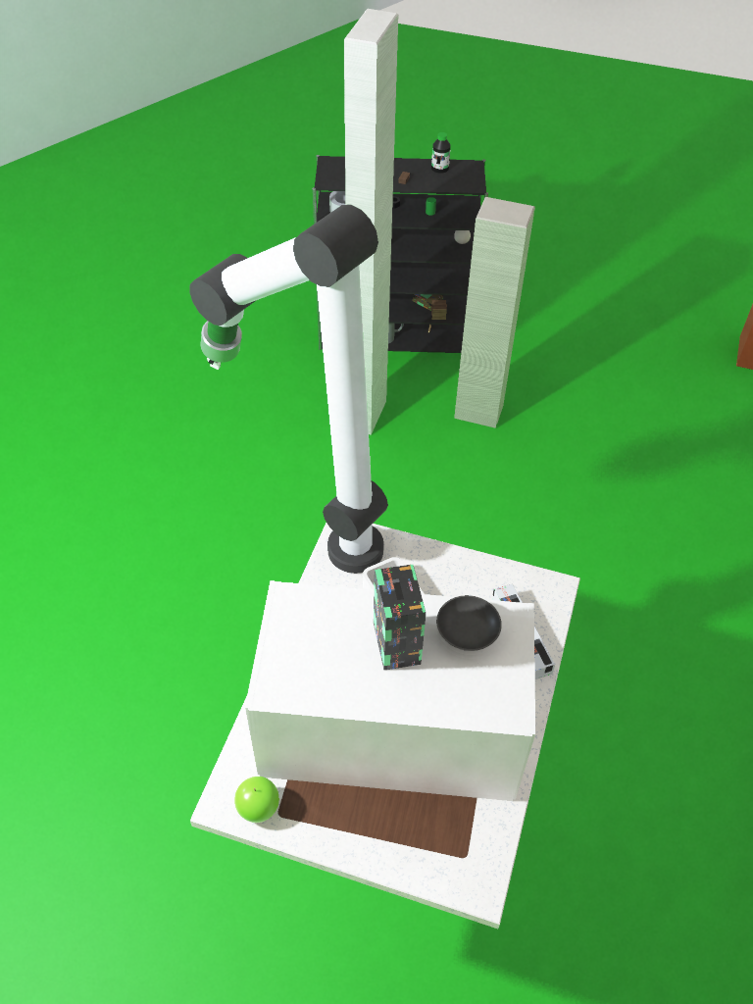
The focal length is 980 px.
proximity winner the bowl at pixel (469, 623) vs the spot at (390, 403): The bowl at pixel (469, 623)
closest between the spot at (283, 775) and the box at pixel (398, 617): The box at pixel (398, 617)
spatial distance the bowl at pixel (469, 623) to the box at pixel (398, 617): 22 cm
